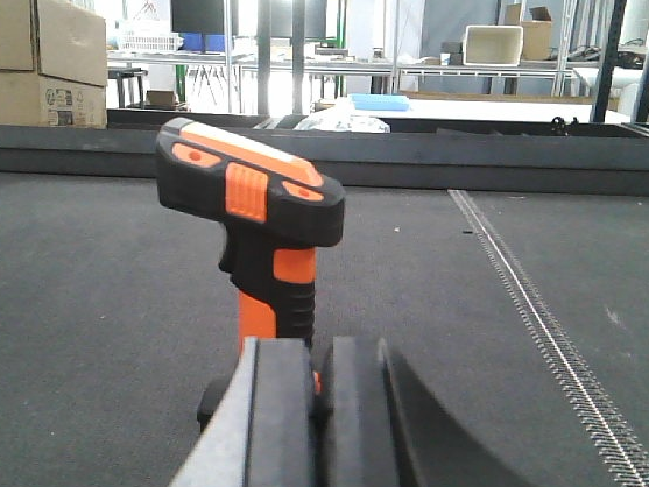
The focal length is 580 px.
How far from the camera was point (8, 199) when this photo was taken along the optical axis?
32.07 inches

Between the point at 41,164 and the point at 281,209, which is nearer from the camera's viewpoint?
the point at 281,209

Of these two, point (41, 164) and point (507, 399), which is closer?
point (507, 399)

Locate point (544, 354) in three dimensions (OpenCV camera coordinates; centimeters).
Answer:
(17.4, 8.8, 46.6)

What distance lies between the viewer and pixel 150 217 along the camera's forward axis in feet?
2.498

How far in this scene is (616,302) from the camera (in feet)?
1.836

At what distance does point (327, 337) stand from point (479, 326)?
13.3 cm

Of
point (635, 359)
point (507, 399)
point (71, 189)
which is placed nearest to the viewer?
point (507, 399)

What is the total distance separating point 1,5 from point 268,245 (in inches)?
32.90

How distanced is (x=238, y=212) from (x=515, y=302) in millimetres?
347

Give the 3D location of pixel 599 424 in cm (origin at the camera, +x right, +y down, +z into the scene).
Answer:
(17.9, 11.8, 38.7)

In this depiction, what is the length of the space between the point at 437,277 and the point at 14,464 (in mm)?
408

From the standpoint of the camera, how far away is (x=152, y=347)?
45.7cm

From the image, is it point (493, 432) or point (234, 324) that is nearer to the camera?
point (493, 432)

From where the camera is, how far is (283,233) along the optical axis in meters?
0.305

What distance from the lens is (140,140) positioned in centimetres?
93.5

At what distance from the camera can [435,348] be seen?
47.0 cm

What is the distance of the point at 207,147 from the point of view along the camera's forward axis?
0.999ft

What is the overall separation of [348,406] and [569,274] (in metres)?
0.575

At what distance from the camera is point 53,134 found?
0.932m

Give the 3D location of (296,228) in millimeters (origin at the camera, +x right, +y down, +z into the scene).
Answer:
(-15, -8, 303)

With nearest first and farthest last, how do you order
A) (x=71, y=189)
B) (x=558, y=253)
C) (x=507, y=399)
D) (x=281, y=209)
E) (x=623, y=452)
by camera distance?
(x=281, y=209), (x=623, y=452), (x=507, y=399), (x=558, y=253), (x=71, y=189)

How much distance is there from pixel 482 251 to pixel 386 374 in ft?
1.936
